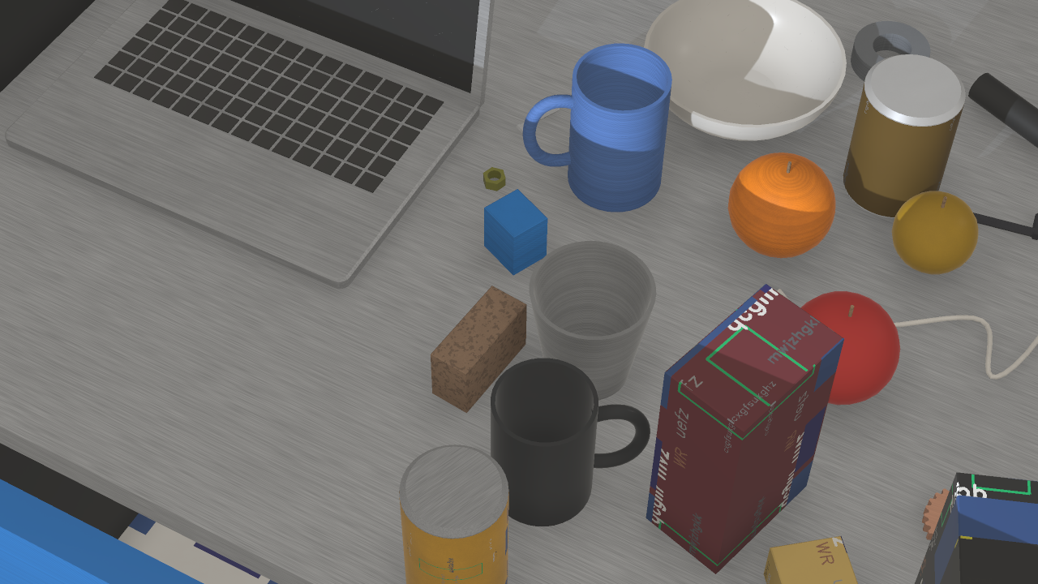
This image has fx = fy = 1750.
Camera distance of the can near [902, 132] in centimetres?
128 centimetres from the camera.
Length of the straight line joining pixel [242, 263] and the can near [902, 132] in centimetres?
Looks like 50 centimetres.
Depth estimate for pixel [242, 263], please. In centimetres, please.
Around 132 centimetres.
Find the depth of the block near [515, 231]. In centimetres, please.
Maybe 128 centimetres.
The cup near [593, 307]: less than 230 centimetres from camera? Return a boolean.
true
Is the box near [478, 349] less than 92 centimetres away from where the picture was taken? Return a boolean.
false
Which is closer to where the photo was taken from, pixel [240, 156] or pixel [512, 421]?
Pixel [512, 421] is in front.
what is distance between the block near [515, 231] and the box near [478, 349]
In centimetres, please.
Close to 11 centimetres.
